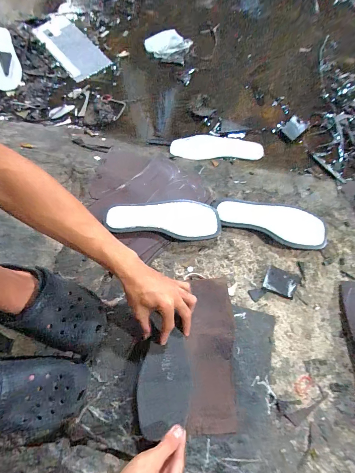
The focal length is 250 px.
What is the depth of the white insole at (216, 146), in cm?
66.6
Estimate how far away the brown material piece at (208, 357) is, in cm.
45.2
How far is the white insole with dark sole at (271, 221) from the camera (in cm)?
54.5
